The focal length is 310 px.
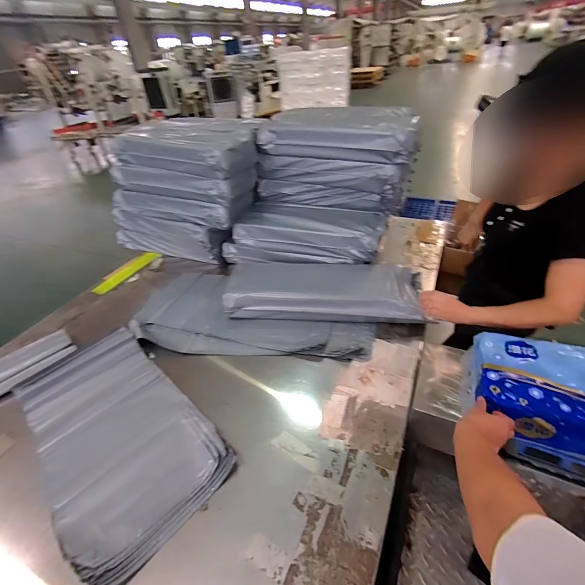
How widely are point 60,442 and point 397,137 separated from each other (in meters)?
1.389

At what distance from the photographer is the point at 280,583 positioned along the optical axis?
0.595m

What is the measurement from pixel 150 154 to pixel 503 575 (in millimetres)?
1550

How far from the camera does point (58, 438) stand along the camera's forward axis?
852mm

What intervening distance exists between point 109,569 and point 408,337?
0.955 m

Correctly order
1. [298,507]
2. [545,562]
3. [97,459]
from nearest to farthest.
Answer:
1. [545,562]
2. [298,507]
3. [97,459]

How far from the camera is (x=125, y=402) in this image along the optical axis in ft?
3.056

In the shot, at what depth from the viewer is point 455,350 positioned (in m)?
0.912

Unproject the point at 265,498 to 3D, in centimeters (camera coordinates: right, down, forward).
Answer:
(-6.1, 46.6, 71.0)

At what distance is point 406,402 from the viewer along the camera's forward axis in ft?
2.812

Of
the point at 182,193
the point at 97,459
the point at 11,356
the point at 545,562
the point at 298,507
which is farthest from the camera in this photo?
the point at 182,193

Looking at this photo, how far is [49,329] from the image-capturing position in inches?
48.20

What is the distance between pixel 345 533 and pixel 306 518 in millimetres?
84

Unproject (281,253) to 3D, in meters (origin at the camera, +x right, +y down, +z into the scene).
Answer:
(-0.047, -0.172, 1.385)

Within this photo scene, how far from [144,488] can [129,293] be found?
914mm

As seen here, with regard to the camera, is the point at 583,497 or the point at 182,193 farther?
the point at 182,193

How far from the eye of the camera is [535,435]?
2.169 ft

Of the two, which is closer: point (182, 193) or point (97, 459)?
point (97, 459)

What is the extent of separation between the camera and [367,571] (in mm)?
597

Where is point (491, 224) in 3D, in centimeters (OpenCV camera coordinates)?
(60.4, -20.5, 95.1)

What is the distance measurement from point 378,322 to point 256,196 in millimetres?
826

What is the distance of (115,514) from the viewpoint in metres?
0.706

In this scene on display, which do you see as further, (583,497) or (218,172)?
(218,172)
